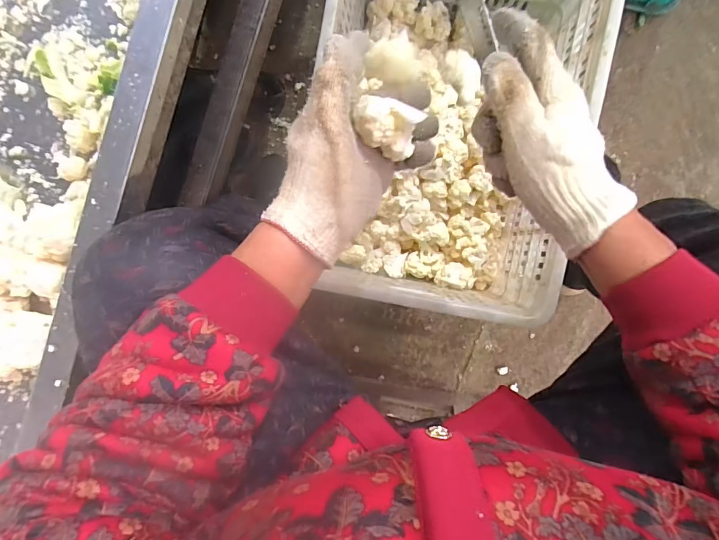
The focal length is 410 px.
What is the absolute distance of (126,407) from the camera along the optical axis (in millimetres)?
249

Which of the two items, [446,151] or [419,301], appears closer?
[419,301]

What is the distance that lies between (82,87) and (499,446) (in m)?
0.495

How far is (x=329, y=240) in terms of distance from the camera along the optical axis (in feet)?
0.977

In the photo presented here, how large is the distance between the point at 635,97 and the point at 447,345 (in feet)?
1.844

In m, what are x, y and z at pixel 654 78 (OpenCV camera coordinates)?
(0.531, -0.344, 0.739)

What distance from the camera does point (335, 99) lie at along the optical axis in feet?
0.909

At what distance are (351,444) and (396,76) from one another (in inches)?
11.90

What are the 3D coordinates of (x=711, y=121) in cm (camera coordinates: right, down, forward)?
(63.7, -26.9, 74.4)

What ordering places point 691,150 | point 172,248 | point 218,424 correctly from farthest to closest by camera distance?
point 691,150, point 172,248, point 218,424

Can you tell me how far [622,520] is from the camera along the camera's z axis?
6.73 inches

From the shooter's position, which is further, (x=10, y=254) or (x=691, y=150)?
(x=691, y=150)

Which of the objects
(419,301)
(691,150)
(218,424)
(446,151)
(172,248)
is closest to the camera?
(218,424)

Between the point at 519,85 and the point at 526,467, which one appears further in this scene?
the point at 519,85

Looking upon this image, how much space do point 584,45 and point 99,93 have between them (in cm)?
59.5

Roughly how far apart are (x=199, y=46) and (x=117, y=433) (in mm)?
754

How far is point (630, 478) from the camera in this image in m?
0.202

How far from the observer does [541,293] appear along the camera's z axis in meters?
0.531

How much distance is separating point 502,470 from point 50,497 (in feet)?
0.794

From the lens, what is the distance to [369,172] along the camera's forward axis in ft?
1.087

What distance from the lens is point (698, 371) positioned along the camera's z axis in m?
0.246

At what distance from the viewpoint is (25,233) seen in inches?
16.18

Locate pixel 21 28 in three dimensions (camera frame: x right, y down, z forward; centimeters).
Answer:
(-36.0, -25.6, 43.7)
